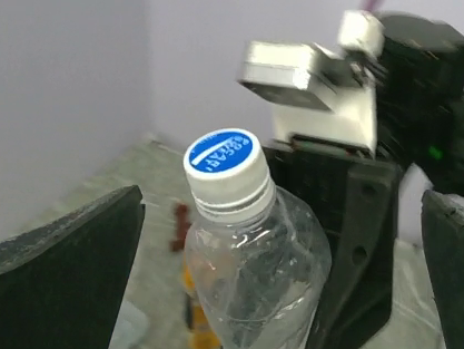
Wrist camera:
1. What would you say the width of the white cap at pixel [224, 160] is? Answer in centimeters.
3.0
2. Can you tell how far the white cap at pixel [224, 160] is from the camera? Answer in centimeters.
17.6
